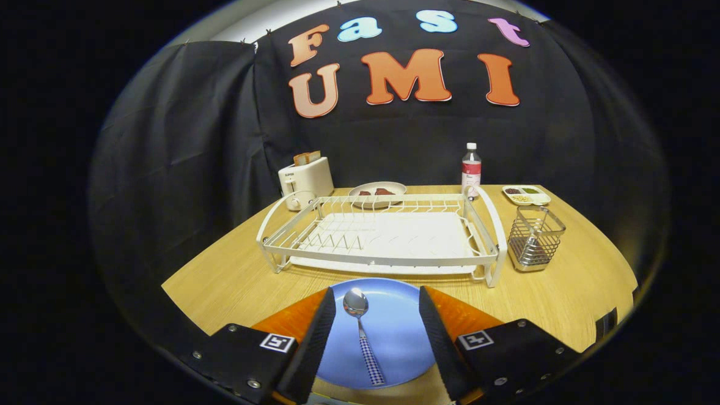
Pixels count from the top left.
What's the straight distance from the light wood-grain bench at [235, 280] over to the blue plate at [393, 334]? 0.364m.
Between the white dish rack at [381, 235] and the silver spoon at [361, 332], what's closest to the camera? The silver spoon.
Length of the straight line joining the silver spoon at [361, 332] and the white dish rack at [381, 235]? 0.266m.
